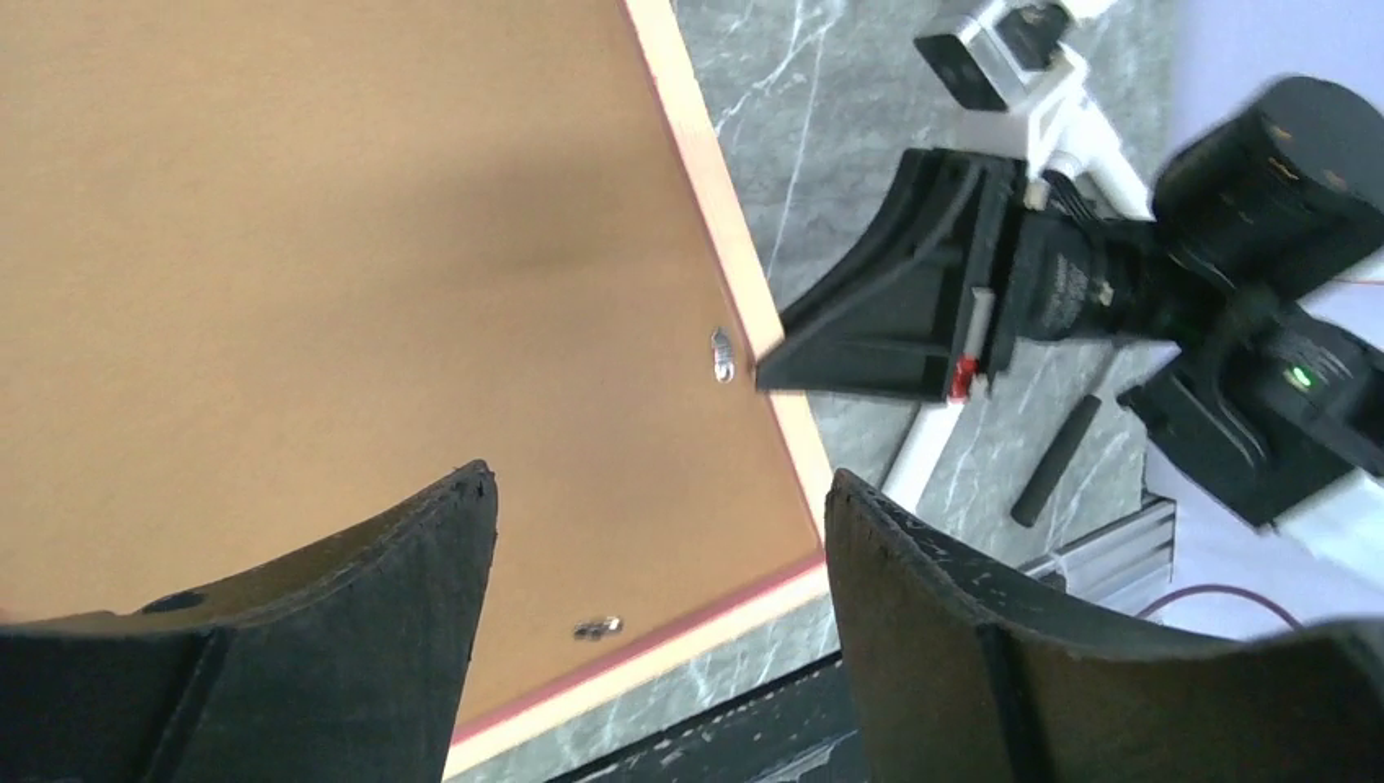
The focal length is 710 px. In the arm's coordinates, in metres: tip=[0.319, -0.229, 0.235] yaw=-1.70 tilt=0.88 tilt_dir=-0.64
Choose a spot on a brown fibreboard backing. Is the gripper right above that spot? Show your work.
Brown fibreboard backing: pixel (363, 278)
Going straight down, the gripper lands at: (474, 386)
Offset right in the picture: about -0.038 m
Offset up in the picture: about 0.042 m
Picture right, in the arm's axes = (cos(yaw), sin(yaw)) = (cos(-1.70), sin(-1.70)) = (-0.129, -0.992)
Picture up, in the arm's axes = (-sin(yaw), cos(yaw)) = (0.992, -0.129)
Move = offset right * picture right + offset up * picture up = -0.038 * (-0.129, -0.992) + 0.042 * (0.992, -0.129) = (0.047, 0.032) m
Goal = tip + move = (0.319, -0.229) + (0.047, 0.032) = (0.366, -0.197) m
Distance to move = sqrt(0.047^2 + 0.032^2) = 0.057 m
Lined up (within 0.02 m)? 0.057 >= 0.02, so no
